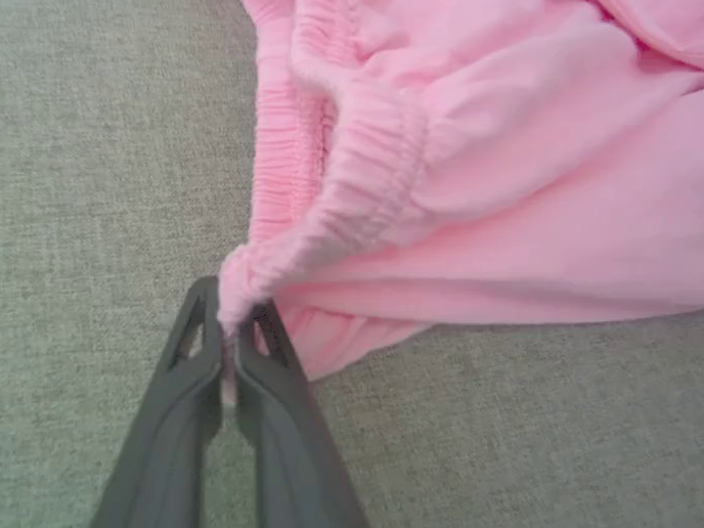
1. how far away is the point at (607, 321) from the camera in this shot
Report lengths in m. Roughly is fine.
It's roughly 0.17 metres from the lens.
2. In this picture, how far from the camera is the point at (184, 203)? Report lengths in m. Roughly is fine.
Its depth is about 0.13 metres.
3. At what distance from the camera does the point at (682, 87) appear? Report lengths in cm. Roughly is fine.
It's roughly 20 centimetres from the lens.
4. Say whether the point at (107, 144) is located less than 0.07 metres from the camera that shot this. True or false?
false
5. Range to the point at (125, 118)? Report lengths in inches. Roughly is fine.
Around 5 inches.
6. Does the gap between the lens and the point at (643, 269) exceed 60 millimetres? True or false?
true
